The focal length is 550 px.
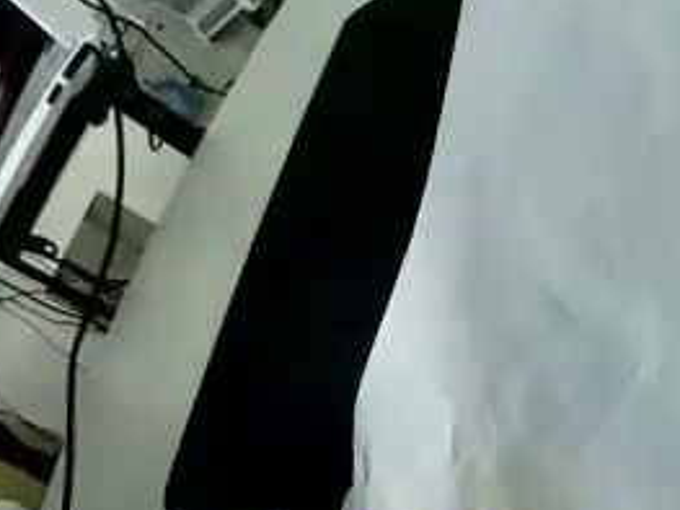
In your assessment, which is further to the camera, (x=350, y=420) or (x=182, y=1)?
(x=182, y=1)

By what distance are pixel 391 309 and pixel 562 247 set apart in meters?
0.057

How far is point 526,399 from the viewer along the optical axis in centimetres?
11.3

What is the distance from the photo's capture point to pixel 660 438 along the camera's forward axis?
85 mm

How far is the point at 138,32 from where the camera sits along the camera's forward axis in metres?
3.333

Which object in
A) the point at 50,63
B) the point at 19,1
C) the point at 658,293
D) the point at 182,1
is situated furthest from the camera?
the point at 182,1

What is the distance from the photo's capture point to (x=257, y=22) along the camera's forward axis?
2.954m

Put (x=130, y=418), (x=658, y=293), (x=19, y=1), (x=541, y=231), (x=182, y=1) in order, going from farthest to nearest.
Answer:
(x=182, y=1), (x=19, y=1), (x=130, y=418), (x=541, y=231), (x=658, y=293)

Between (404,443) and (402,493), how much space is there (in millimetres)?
13

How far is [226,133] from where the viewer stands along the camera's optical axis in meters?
0.419

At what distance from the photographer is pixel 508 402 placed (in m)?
0.116

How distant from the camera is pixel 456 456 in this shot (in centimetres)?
11.9

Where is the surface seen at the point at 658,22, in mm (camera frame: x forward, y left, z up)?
(135, -97, 72)

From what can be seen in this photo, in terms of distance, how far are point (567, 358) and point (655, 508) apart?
40mm

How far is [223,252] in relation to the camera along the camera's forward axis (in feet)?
0.962

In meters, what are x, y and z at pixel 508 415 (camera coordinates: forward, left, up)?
(0.114, -0.038, -0.035)

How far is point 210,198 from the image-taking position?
36.0 cm

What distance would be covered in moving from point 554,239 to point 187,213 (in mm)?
300

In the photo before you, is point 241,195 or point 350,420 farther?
point 241,195

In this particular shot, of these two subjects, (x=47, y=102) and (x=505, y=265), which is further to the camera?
(x=47, y=102)

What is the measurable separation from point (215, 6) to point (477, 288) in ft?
10.445

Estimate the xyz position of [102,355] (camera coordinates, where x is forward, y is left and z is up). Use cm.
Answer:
(37.1, 17.5, -7.3)
